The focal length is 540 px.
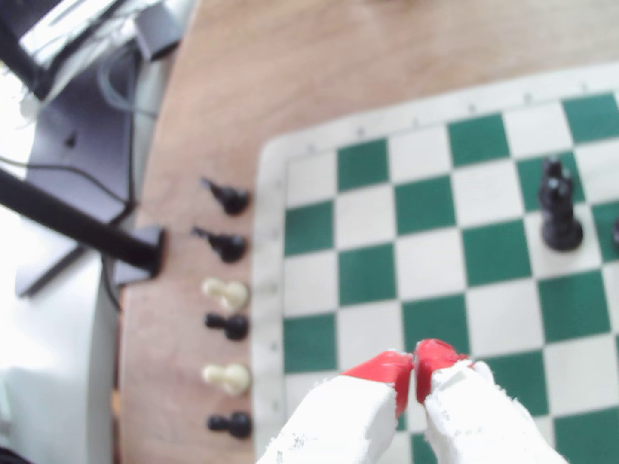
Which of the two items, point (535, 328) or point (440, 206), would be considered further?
point (440, 206)

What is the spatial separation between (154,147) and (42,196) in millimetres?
157

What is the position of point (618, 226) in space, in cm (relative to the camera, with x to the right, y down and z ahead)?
(15.6, -0.4, 23.3)

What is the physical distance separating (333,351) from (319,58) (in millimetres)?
232

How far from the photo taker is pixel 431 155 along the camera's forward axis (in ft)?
1.05

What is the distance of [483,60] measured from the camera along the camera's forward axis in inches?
12.96

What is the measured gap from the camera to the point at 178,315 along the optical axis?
37.1cm

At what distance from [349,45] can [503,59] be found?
0.12 m

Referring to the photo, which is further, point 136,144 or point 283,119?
point 136,144

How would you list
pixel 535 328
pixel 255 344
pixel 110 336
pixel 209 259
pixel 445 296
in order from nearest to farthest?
1. pixel 535 328
2. pixel 445 296
3. pixel 255 344
4. pixel 209 259
5. pixel 110 336

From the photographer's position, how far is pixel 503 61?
0.32 meters

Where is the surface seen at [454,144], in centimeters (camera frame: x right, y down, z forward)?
(8.8, -5.4, 31.4)

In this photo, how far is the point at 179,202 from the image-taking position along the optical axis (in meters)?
0.42

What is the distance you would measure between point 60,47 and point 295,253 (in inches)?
26.41

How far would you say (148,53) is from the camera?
0.52m

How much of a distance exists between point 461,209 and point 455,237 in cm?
1.7

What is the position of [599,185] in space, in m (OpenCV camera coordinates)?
(0.159, -0.027, 0.257)

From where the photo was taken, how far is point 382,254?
0.31 m

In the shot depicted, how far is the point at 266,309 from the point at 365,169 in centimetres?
11.0

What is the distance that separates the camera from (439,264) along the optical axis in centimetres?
28.9

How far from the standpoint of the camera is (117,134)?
0.50 meters

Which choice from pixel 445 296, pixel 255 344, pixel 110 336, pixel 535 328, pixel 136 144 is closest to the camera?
pixel 535 328
